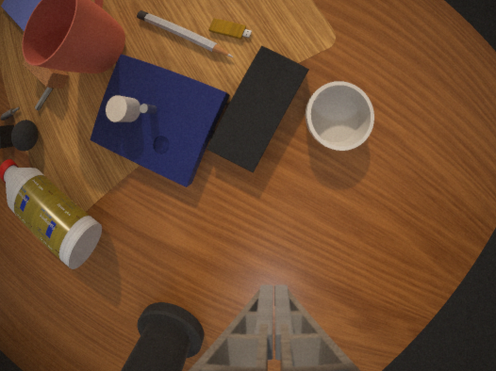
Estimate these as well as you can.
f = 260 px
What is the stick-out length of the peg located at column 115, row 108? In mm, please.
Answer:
26
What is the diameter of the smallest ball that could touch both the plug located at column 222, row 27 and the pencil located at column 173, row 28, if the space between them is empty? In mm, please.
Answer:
8
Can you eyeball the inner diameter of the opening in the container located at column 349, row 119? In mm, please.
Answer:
53
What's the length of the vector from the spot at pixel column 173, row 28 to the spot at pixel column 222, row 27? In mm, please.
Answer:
48
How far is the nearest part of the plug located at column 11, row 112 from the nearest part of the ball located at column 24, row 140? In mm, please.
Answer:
35
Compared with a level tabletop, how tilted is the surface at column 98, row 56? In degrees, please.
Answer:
86
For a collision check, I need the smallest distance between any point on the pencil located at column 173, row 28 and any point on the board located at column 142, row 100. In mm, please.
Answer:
32
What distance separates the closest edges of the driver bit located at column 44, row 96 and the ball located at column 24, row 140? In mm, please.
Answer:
15
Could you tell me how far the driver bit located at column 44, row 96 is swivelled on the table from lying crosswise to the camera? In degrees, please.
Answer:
39
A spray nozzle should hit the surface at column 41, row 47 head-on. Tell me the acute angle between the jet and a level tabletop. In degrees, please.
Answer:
1
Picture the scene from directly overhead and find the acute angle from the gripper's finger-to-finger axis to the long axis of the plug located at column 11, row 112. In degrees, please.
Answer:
5
